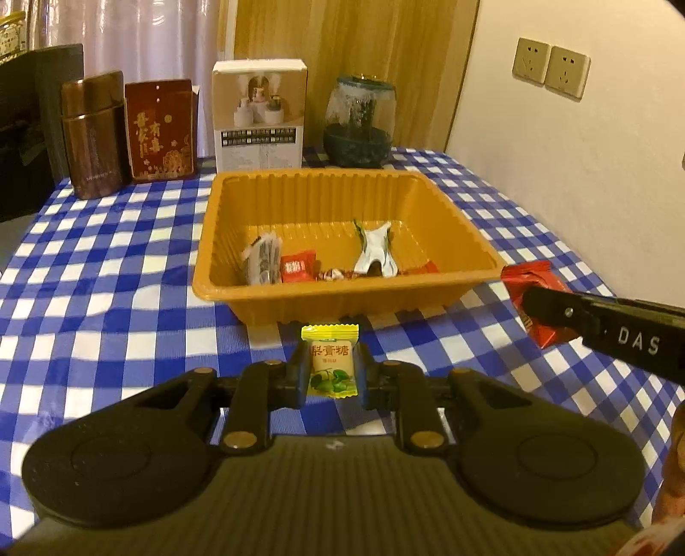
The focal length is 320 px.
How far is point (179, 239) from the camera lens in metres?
0.348

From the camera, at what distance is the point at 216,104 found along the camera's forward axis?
1.259 feet

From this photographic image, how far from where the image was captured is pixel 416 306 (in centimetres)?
30.2

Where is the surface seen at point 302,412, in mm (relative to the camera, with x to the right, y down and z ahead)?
(-23, 104, 217)

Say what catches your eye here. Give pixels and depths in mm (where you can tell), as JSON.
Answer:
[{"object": "red box", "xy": [161, 128], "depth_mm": 398}, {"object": "orange tray", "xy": [343, 300]}, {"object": "brown canister", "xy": [92, 137], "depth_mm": 341}, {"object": "dark-and-white packet", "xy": [261, 261], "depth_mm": 282}, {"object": "white box", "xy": [259, 116], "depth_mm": 410}, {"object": "yellow-green wrapped candy", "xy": [331, 364], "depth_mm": 142}]

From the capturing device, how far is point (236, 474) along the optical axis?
0.160 feet

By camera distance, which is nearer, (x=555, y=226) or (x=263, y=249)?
(x=263, y=249)

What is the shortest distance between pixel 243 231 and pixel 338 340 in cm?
27.2

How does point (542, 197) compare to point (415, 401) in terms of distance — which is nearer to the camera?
point (415, 401)

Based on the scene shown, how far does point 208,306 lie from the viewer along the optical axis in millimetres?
282

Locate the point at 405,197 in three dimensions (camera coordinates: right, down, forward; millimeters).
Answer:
(96, -99, 418)

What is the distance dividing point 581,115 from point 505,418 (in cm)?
57.8

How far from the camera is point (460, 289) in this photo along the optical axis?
28.8cm

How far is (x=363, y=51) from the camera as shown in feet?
1.678

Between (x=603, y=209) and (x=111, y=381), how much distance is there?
675 millimetres

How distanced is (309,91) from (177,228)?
36.5 cm

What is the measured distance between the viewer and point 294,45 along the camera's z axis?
1.531 ft

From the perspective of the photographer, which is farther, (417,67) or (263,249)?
(417,67)
